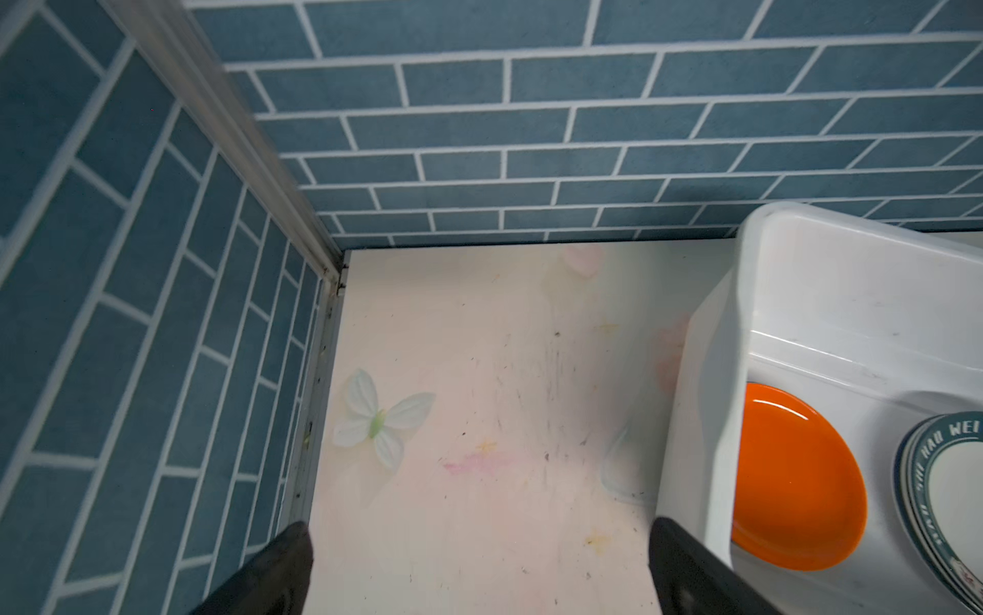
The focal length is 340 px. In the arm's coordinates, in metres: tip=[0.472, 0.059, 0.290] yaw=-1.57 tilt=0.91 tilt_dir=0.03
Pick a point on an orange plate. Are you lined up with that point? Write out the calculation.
Orange plate: at (800, 498)
Going straight down, the gripper lands at: (482, 518)
Offset right in the picture ~ 0.294 m
Offset up in the picture ~ 0.015 m
Picture right, in the arm's axes = (cos(yaw), sin(yaw)) = (cos(-1.57), sin(-1.57)) = (0.001, -1.000)
Picture up, in the arm's axes = (-sin(yaw), cos(yaw)) = (1.000, 0.001)
Move = offset right * picture right + offset up * picture up = 0.294 * (0.001, -1.000) + 0.015 * (1.000, 0.001) = (0.015, -0.294) m
New position = tip + move = (0.472, 0.059) + (0.015, -0.294) = (0.487, -0.235) m
Length of the move = sqrt(0.015**2 + (-0.294)**2) = 0.294 m
Lined up (within 0.02 m)? 0.294 >= 0.02, so no
